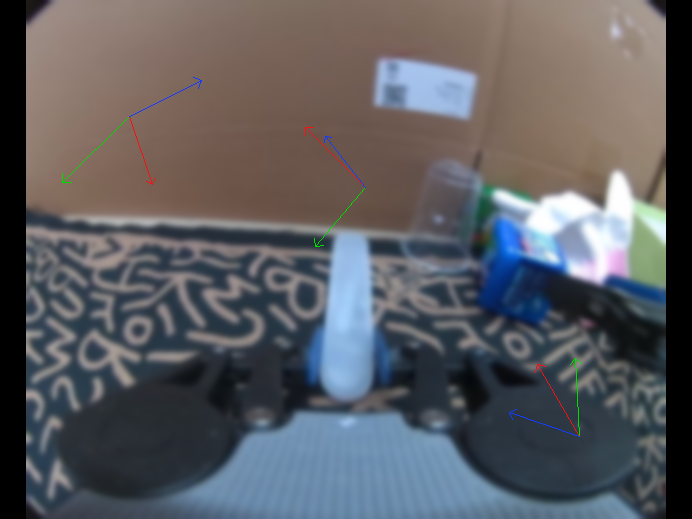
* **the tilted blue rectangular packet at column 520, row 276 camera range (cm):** 17.8
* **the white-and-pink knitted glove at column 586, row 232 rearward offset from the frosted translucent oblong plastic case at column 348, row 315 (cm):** 4.1
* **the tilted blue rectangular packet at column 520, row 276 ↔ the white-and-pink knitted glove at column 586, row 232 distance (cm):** 8.9
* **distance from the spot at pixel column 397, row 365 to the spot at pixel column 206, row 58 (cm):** 24.5
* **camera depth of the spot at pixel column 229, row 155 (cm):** 22.8
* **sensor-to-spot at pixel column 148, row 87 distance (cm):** 17.9
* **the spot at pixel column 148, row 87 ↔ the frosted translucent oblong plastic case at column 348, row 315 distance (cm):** 24.7
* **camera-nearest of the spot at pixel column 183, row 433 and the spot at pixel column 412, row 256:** spot at pixel column 183, row 433
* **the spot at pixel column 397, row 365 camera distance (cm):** 10.1
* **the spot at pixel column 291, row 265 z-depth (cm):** 22.4
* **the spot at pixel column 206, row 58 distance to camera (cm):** 17.4
